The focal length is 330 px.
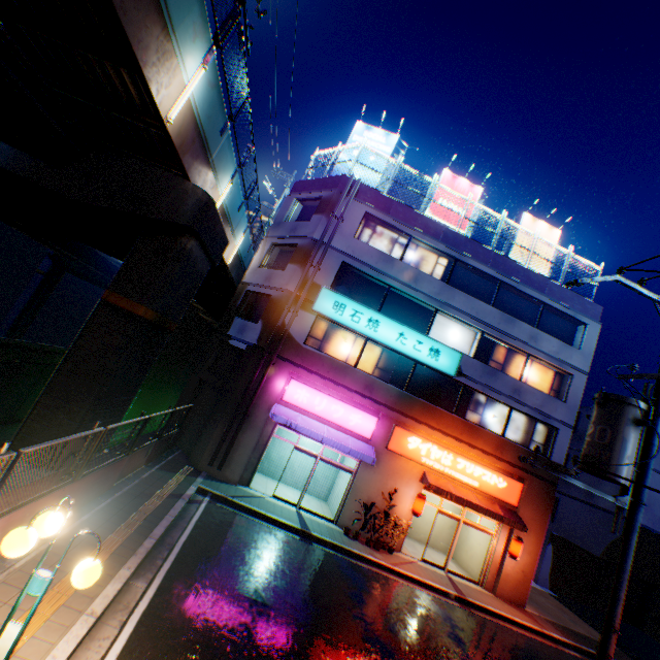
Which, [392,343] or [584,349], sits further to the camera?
[584,349]

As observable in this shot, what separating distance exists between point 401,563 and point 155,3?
18.9m

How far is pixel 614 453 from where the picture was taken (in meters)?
6.23

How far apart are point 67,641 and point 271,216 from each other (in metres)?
24.8

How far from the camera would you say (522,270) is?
709 inches

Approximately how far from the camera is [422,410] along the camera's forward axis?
52.2 ft

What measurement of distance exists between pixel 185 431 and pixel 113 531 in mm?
8351

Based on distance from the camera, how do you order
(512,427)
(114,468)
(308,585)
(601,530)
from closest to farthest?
1. (114,468)
2. (308,585)
3. (512,427)
4. (601,530)

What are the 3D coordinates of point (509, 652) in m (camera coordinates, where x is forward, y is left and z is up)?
(10.99, -5.99, -10.73)

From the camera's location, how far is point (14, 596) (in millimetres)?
5180

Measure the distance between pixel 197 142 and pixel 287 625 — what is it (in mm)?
13091

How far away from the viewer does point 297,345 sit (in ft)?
50.8

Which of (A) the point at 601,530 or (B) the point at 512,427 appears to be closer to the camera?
(B) the point at 512,427

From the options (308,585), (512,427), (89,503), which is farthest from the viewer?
(512,427)

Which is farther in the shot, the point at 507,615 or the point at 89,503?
the point at 507,615

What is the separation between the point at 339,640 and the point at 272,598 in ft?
6.04

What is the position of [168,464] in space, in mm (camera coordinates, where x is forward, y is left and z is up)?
(13062, 6388, -5327)

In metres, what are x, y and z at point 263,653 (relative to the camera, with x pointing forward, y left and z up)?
(6.52, 1.31, -6.38)

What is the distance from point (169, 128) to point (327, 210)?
30.1 ft

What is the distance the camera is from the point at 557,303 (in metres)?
18.0

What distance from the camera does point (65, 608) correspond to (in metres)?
5.35

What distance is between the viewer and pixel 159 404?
39.5 meters

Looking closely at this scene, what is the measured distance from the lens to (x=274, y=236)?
1830 centimetres
